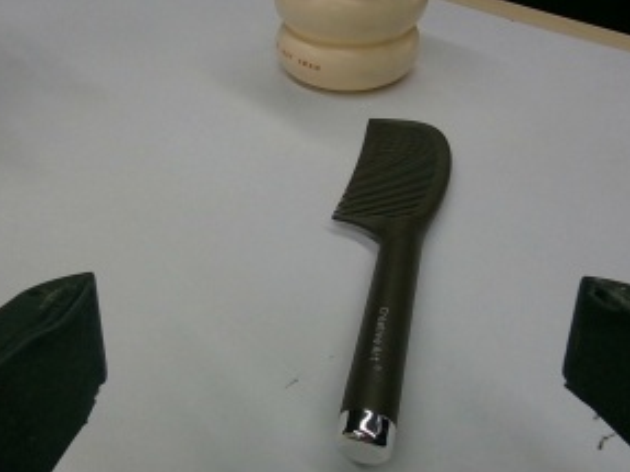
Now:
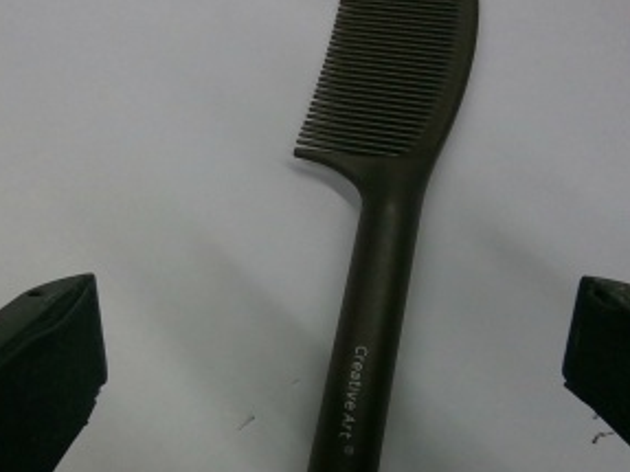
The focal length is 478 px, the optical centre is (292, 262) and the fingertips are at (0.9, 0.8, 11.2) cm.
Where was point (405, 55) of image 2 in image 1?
[405, 167]
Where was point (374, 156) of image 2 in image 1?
[386, 216]
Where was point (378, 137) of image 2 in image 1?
[388, 206]
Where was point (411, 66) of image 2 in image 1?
[409, 173]
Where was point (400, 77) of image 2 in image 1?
[402, 178]
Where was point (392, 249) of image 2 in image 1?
[401, 262]
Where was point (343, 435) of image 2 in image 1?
[373, 359]
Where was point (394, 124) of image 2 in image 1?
[399, 199]
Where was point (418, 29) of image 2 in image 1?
[414, 152]
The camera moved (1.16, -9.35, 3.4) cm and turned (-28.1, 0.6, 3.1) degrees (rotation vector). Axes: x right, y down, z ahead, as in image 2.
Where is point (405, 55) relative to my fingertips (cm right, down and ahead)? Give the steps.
In image 1: (405, 167)
Lens distortion: small
Without the rotation = (405, 167) rotated by (28.1, -0.6, -3.1) degrees = (415, -137)
Parallax in y = -137 − 55 = -192 px
Pixels from centre = -137 − 262 = -399 px
Depth = (focal length × move down − pixels from centre × move ahead) ÷ parallax = (478 × (-9.35) − (-399) × 3.4) ÷ (-192) = (-4469.3 − (-1356.6)) ÷ (-192) = -3112.7 ÷ (-192) = 16.2 cm
Right of the camera = (x − centre x) × depth ÷ focal length = (405 − 292) × 16.2 ÷ 478 = 3.8 cm
Down from the camera = (y − centre y) × depth ÷ focal length = (55 − 262) × 16.2 ÷ 478 = -7.0 cm
Offset = (right, down, depth) − fingertips = (3.8, -7.0, 16.2) − (0.9, 0.8, 11.2) = (2.9, -7.8, 5.0) cm
Between the fingers? no
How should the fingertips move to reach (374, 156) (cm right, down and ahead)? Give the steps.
In image 1: (386, 216)
Lens distortion: small
Without the rotation = (386, 216) rotated by (28.1, -0.6, -3.1) degrees = (388, -62)
Parallax in y = -62 − 156 = -218 px
Pixels from centre = -62 − 262 = -324 px
Depth = (focal length × move down − pixels from centre × move ahead) ÷ parallax = (478 × (-9.35) − (-324) × 3.4) ÷ (-218) = (-4469.3 − (-1101.6)) ÷ (-218) = -3367.7 ÷ (-218) = 15.4 cm
Right of the camera = (x − centre x) × depth ÷ focal length = (374 − 292) × 15.4 ÷ 478 = 2.6 cm
Down from the camera = (y − centre y) × depth ÷ focal length = (156 − 262) × 15.4 ÷ 478 = -3.4 cm
Offset = (right, down, depth) − fingertips = (2.6, -3.4, 15.4) − (0.9, 0.8, 11.2) = (1.7, -4.2, 4.2) cm
Between the fingers? no
